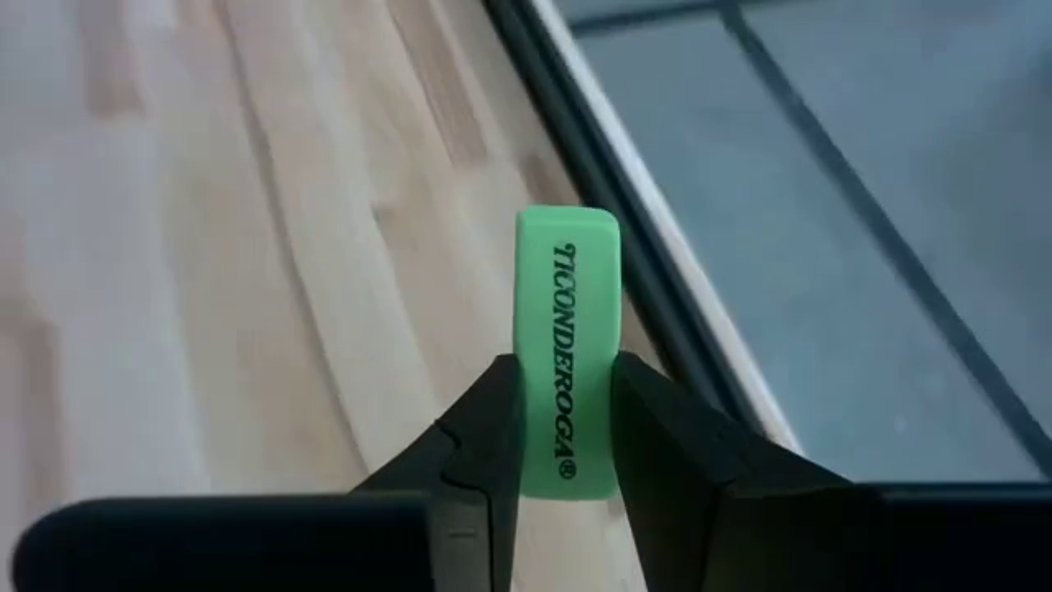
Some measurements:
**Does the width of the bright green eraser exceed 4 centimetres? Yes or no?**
no

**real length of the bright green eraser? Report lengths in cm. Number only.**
5.5

